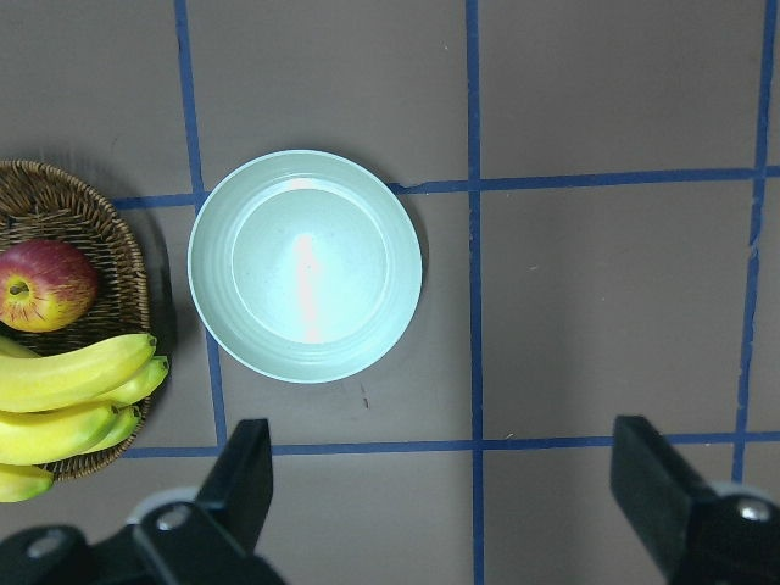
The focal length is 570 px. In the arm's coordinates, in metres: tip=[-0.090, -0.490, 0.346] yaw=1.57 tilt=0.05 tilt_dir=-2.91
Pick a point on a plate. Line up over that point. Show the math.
Plate: at (305, 262)
Going straight down, the gripper lands at: (427, 273)
Gap right in the picture ~ -0.105 m
Gap up in the picture ~ 0.012 m
Picture right, in the arm's axes = (cos(yaw), sin(yaw)) = (cos(1.57), sin(1.57)) = (0.001, 1.000)
Picture up, in the arm's axes = (-sin(yaw), cos(yaw)) = (-1.000, 0.001)
Move = gap right * picture right + gap up * picture up = -0.105 * (0.001, 1.000) + 0.012 * (-1.000, 0.001) = (-0.012, -0.105) m
Goal = tip + move = (-0.090, -0.490) + (-0.012, -0.105) = (-0.102, -0.595) m
Distance to move = sqrt((-0.012)**2 + (-0.105)**2) = 0.106 m
Lined up before the move (within 0.02 m)? 0.106 >= 0.02, so no
